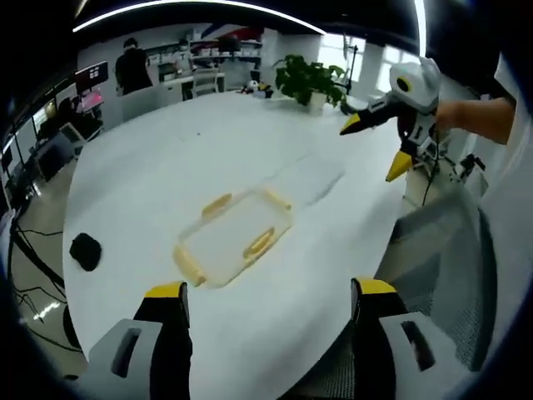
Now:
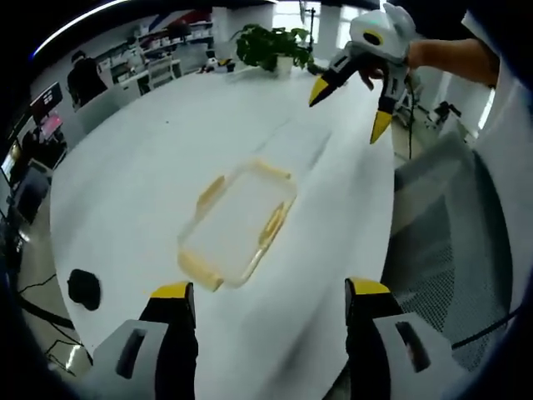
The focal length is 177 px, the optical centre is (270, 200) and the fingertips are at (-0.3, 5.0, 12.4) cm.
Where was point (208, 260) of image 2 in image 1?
[199, 260]
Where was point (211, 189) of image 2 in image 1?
[217, 203]
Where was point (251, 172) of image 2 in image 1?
[258, 196]
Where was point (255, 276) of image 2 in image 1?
[235, 282]
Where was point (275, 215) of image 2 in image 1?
[263, 237]
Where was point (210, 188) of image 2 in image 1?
[216, 202]
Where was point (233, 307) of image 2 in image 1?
[208, 303]
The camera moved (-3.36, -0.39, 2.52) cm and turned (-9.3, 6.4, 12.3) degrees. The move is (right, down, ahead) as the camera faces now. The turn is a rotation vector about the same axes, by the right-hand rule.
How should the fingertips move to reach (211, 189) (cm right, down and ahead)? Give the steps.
Same point in image 1: (217, 203)
Lens distortion: small
With the camera's turn undone = (217, 203) rotated by (9.3, -6.4, -12.3) degrees = (193, 188)
Shift in x = 193 − 211 = -18 px
Pixels from centre = 193 − 270 = -77 px
Depth = (focal length × move right − pixels from centre × move ahead) / shift = (177 × (-3.36) − (-77) × 2.52) / (-18) = (-594.72 − (-194.04)) / (-18) = -400.68 / (-18) = 22.3 cm
Right of the camera ≈ -7.8 cm
Down from the camera ≈ -1.5 cm
Offset = (right, down, depth) − fingertips = (-7.8, -1.5, 22.3) − (-0.3, 5.0, 12.4) = (-7.5, -6.5, 9.9) cm
Would closing now pinch that exact spot? no
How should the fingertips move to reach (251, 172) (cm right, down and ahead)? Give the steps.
Same point in image 1: (258, 196)
Lens distortion: small
With the camera's turn undone = (258, 196) rotated by (9.3, -6.4, -12.3) degrees = (234, 172)
Shift in x = 234 − 251 = -17 px
Pixels from centre = 234 − 270 = -36 px
Depth = (focal length × move right − pixels from centre × move ahead) / shift = (177 × (-3.36) − (-36) × 2.52) / (-17) = (-594.72 − (-90.72)) / (-17) = -504 / (-17) = 29.6 cm
Right of the camera = (x − centre x) × depth / focal length = (251 − 270) × 29.6 / 177 = -3.2 cm
Down from the camera = (y − centre y) × depth / focal length = (172 − 200) × 29.6 / 177 = -4.7 cm
Offset = (right, down, depth) − fingertips = (-3.2, -4.7, 29.6) − (-0.3, 5.0, 12.4) = (-2.9, -9.7, 17.2) cm
Would closing now pinch that exact spot? no
